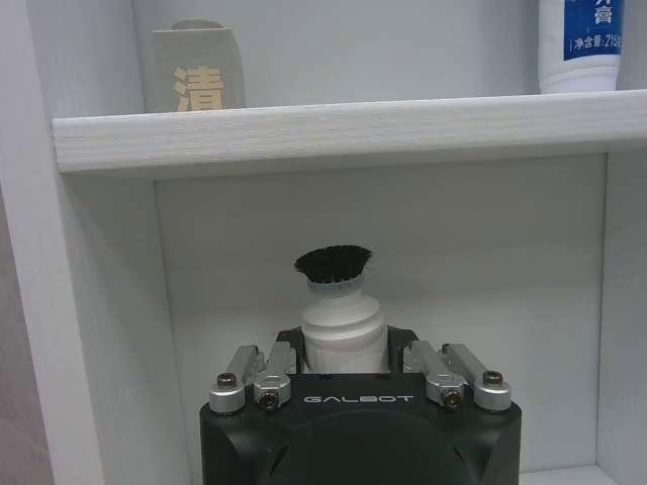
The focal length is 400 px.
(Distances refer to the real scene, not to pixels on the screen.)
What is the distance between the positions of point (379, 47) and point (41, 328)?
0.627 ft

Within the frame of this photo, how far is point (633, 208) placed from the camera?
20.3 centimetres

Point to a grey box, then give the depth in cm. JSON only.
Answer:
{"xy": [198, 70], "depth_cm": 15.7}

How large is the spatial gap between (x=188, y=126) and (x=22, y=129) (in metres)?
0.048

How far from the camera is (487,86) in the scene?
0.210m

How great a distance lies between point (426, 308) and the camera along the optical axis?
0.733 ft

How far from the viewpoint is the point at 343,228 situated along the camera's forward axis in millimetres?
215

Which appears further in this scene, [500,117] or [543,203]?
[543,203]

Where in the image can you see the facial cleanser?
[342, 318]

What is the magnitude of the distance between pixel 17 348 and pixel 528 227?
0.294 meters

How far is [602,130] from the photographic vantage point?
0.458 feet

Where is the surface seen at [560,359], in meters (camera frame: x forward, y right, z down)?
(0.232, 0.138, 0.066)

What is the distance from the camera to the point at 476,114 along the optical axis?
136mm

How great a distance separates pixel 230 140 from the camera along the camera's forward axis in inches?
5.15

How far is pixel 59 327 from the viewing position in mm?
130

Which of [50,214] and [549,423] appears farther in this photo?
[549,423]

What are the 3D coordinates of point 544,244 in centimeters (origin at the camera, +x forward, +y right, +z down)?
(22.2, 12.3, -0.2)

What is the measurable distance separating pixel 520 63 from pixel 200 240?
0.192 meters

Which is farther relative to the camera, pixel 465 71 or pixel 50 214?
pixel 465 71
